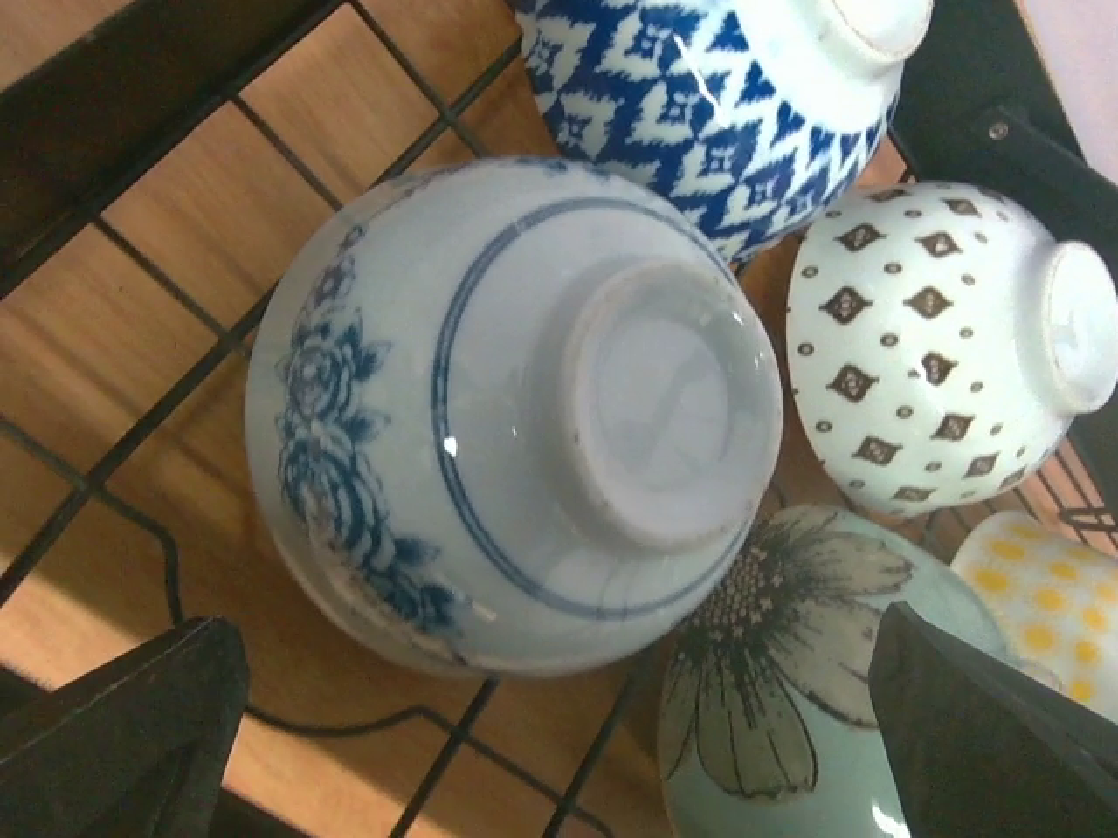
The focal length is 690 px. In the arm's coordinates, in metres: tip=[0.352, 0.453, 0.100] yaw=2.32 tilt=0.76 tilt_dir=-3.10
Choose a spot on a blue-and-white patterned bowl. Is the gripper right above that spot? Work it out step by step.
Blue-and-white patterned bowl: at (746, 109)
Spot straight below the gripper: (493, 630)
Gap right in the picture ≈ 0.058 m
Gap up in the picture ≈ 0.105 m
Picture right, in the arm's axes = (cos(yaw), sin(yaw)) = (cos(2.32), sin(2.32)) = (-0.681, 0.732)
Picture up, in the arm's axes = (-sin(yaw), cos(yaw)) = (-0.732, -0.681)
Move = gap right × picture right + gap up × picture up = 0.058 × (-0.681, 0.732) + 0.105 × (-0.732, -0.681) = (-0.116, -0.029) m
Target = tip + move = (0.352, 0.453) + (-0.116, -0.029) = (0.236, 0.424) m
Length of the move = √((-0.116)² + (-0.029)²) = 0.120 m
Lined up (within 0.02 m)? 0.120 ≥ 0.02, so no
